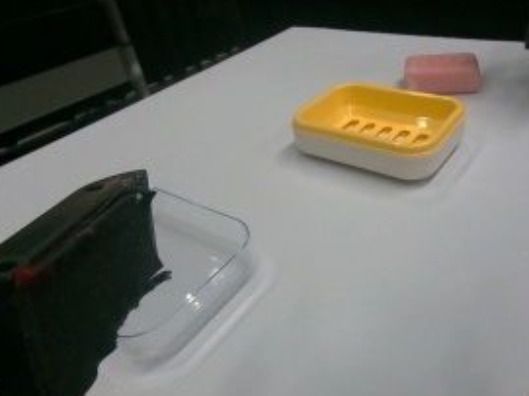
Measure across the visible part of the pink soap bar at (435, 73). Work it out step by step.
True span ≈ 7.5 cm
Endpoints: (405, 73), (479, 73)
Span in pixels = 479 - 405 = 74 px
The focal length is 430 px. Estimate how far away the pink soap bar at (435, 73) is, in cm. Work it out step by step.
Distance = focal length · true span / span in pixels = 430 · 7.5 / 74 = 43.6 cm
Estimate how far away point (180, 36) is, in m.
2.267
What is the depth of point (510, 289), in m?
0.235
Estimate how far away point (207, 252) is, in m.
0.290
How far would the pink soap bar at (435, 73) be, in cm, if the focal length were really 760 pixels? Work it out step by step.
Distance = focal length · true span / span in pixels = 760 · 7.5 / 74 = 77.0 cm
